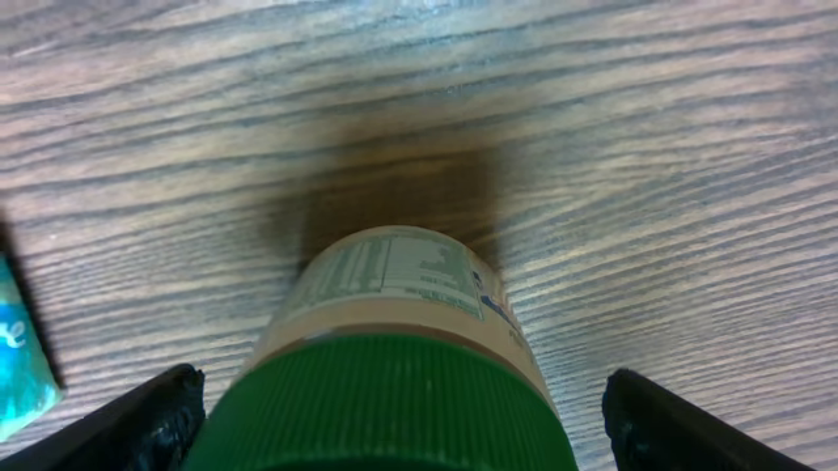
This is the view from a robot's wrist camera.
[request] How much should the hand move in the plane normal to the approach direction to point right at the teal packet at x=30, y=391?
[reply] You'd move 0.118 metres to the left and 0.027 metres down.
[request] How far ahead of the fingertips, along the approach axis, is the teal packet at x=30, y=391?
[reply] About 0.024 metres along the axis.
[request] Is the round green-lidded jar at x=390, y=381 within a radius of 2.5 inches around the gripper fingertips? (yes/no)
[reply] Yes
